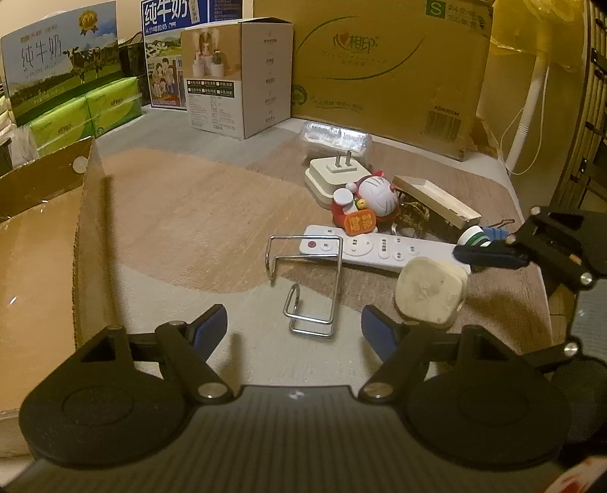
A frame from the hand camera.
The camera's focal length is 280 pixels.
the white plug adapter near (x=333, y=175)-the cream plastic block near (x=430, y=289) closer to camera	the cream plastic block
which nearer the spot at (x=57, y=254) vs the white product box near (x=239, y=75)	the spot at (x=57, y=254)
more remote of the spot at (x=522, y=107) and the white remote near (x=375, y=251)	the spot at (x=522, y=107)
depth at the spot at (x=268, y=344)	0.172 meters
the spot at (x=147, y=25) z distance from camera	0.413 meters
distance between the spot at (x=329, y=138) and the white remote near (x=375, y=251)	0.156 meters
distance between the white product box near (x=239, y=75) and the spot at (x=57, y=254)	0.315 meters
